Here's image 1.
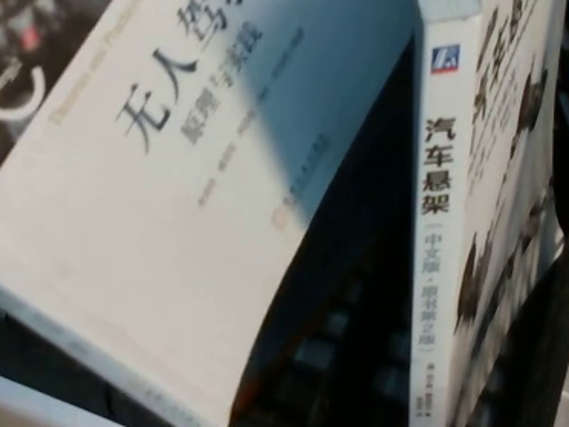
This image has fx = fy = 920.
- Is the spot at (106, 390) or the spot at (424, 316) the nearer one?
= spot at (424, 316)
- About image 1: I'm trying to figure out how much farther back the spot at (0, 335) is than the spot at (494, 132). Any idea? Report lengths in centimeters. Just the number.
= 6.5
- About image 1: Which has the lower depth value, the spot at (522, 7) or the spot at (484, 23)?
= spot at (484, 23)
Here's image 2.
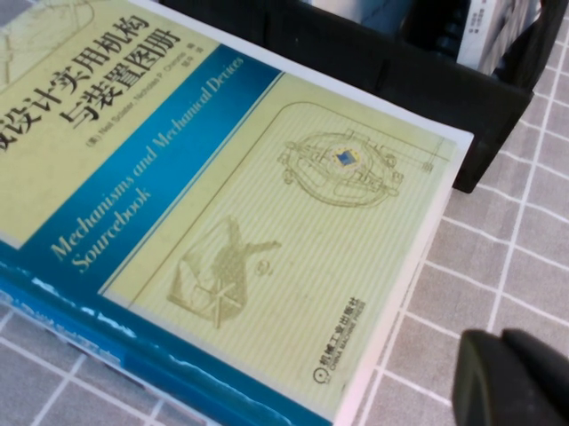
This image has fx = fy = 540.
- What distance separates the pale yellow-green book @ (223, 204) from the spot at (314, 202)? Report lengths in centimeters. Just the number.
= 4.7
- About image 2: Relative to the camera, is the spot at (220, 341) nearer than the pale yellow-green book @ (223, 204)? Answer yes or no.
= Yes.
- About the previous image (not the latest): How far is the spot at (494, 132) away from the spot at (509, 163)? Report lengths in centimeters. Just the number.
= 6.4
